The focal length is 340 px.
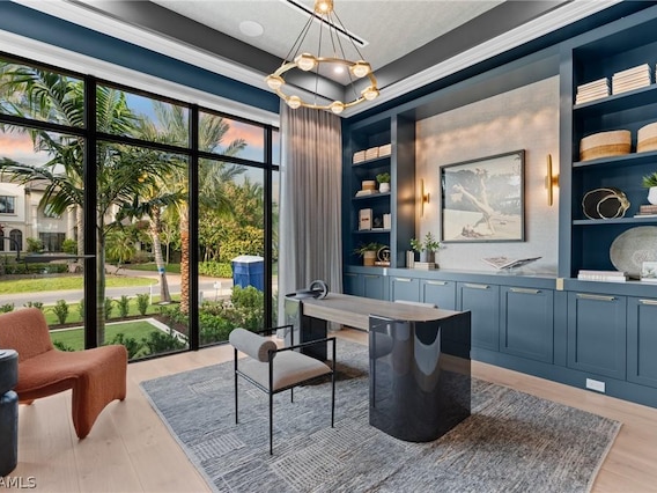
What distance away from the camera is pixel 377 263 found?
5.02 meters

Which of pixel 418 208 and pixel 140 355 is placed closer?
pixel 140 355

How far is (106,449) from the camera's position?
2.04 meters

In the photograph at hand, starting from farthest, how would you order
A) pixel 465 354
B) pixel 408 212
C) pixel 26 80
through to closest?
1. pixel 408 212
2. pixel 26 80
3. pixel 465 354

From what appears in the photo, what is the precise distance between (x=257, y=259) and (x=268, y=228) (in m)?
0.45

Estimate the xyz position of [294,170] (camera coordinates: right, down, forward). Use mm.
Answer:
(-448, -992, 4498)

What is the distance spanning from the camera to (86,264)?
333 centimetres

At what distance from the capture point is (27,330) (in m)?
2.44

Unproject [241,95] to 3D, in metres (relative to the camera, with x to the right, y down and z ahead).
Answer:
(-1.05, -1.82, 4.13)

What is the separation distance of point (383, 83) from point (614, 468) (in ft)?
13.6

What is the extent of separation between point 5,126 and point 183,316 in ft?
7.79

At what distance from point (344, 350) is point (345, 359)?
305 mm

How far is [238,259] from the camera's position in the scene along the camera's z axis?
4438 millimetres

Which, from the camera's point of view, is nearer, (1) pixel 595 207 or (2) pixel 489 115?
(1) pixel 595 207

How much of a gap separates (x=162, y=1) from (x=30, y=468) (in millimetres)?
3661

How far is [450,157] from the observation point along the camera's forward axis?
14.5 feet

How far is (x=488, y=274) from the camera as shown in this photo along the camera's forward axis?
11.5 feet

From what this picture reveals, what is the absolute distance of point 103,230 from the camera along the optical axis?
3409 millimetres

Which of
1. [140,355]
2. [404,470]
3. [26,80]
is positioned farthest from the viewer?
[140,355]

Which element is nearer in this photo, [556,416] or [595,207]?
[556,416]

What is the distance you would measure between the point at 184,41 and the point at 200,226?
1.90 m

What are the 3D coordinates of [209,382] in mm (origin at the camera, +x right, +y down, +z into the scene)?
(-1058, 1211, 3054)

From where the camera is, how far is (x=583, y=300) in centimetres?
291
